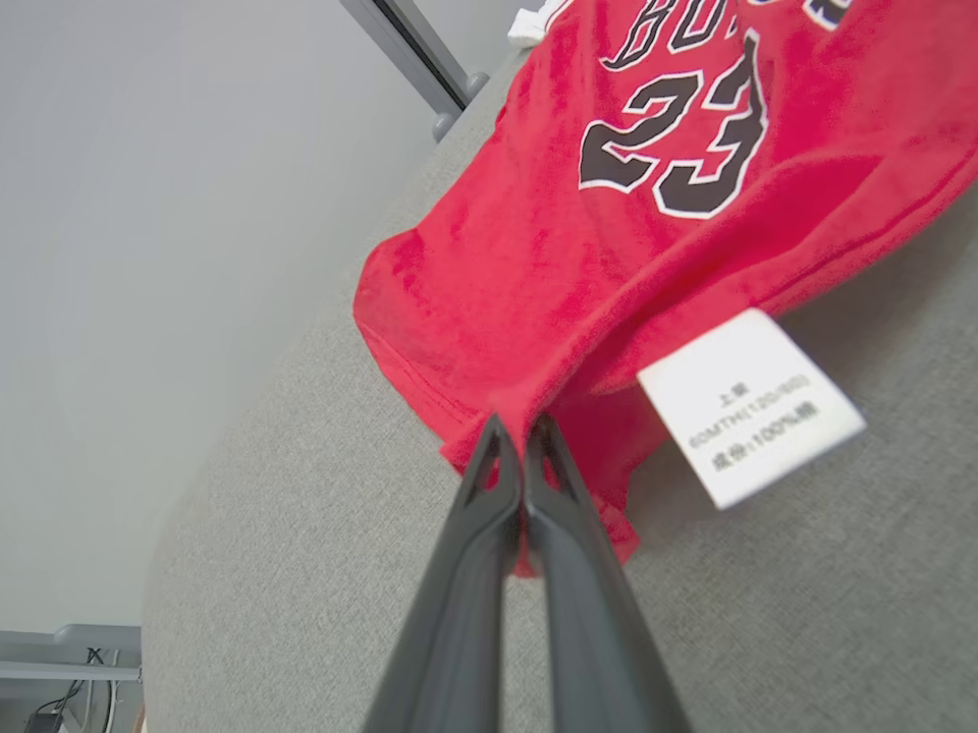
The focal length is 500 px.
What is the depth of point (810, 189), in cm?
11.6
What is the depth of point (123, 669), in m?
0.959
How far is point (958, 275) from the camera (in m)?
0.155
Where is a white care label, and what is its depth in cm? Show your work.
Location: (748, 408)
Opposite edges: (678, 445), (815, 364)
Size in the image = sqrt((815 - 678)^2 + (445 - 364)^2) = 159 px
Real size ≈ 2.8 cm
Depth = focal length * real size / size in the image = 500 * 2.8 / 159 = 8.8 cm
